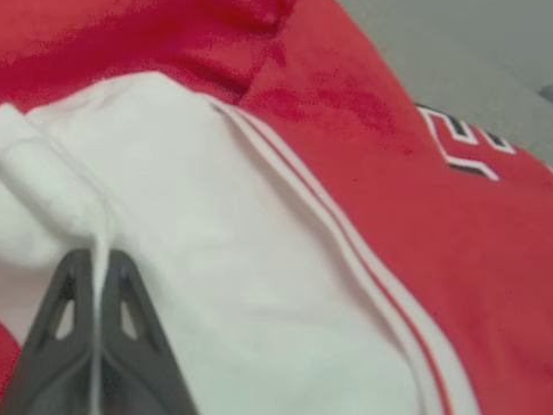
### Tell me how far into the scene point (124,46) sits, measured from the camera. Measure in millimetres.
The camera is 170 mm from point (124,46).

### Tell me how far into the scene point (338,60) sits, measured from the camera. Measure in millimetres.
The camera is 184 mm from point (338,60).

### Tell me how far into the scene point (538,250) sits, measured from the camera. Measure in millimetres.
The camera is 169 mm from point (538,250).

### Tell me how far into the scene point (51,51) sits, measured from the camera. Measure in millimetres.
The camera is 153 mm from point (51,51).

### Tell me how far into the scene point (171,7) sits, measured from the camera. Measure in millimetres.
The camera is 176 mm from point (171,7).

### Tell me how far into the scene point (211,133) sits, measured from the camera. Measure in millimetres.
The camera is 150 mm from point (211,133).

